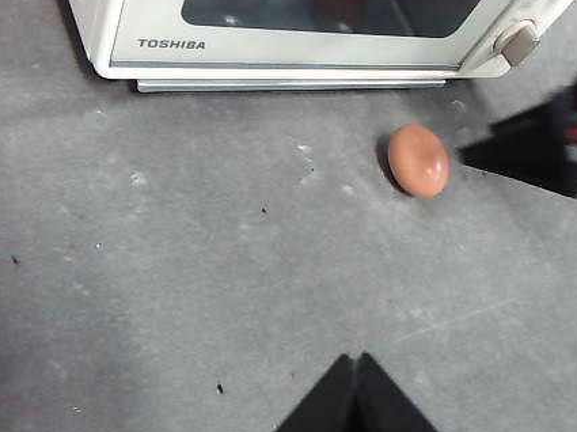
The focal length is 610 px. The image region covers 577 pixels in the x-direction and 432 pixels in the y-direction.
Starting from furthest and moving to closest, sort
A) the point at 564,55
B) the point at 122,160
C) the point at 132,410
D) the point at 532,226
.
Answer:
the point at 564,55
the point at 532,226
the point at 122,160
the point at 132,410

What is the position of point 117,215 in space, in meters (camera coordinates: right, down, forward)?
(-0.098, 0.000, 0.371)

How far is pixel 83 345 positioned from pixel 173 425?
2.39 inches

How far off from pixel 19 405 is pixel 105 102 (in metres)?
0.193

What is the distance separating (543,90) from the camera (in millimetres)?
634

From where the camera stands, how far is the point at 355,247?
0.425m

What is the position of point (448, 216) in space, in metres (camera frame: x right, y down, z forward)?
(0.127, 0.000, 0.478)

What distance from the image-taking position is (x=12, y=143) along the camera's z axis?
1.212 feet

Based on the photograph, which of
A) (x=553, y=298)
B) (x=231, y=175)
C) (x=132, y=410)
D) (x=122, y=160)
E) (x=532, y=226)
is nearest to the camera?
(x=132, y=410)

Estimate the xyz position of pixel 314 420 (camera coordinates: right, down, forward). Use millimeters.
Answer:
(4, 31, 93)

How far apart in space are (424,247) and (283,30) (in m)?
0.183

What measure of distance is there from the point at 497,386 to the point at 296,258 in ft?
0.538

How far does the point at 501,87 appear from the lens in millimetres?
604

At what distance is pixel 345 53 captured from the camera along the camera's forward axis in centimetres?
45.2

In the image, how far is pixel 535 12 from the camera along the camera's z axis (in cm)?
48.5

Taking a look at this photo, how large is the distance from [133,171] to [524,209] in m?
0.326

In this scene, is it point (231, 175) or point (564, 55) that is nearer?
point (231, 175)

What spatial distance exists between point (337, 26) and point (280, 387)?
0.241 metres

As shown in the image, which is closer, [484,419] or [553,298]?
[484,419]

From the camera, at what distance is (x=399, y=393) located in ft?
0.320

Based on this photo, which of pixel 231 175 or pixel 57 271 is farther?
pixel 231 175

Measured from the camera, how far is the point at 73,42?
425 mm

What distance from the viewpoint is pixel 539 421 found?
406mm
